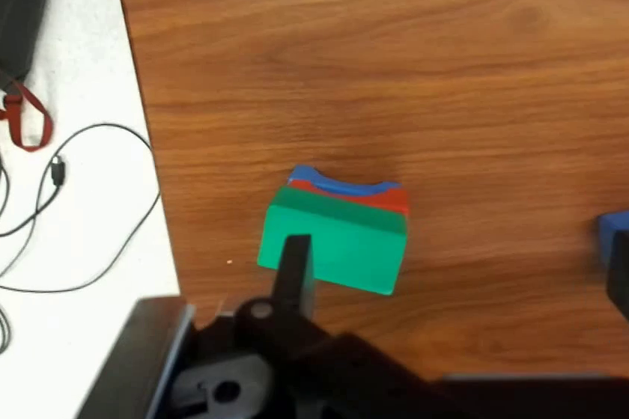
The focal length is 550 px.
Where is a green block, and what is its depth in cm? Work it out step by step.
Pixel: (359, 233)
Edges: (265, 224), (402, 256)
Size in pixels = sqrt((402 - 265)**2 + (256 - 224)**2) = 141 px
Physical size ~ 5.8 cm
Depth = focal length * physical size / size in pixels = 550 * 5.8 / 141 = 22.6 cm
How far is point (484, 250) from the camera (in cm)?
31.7
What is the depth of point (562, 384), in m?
0.094
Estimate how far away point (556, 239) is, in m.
0.312
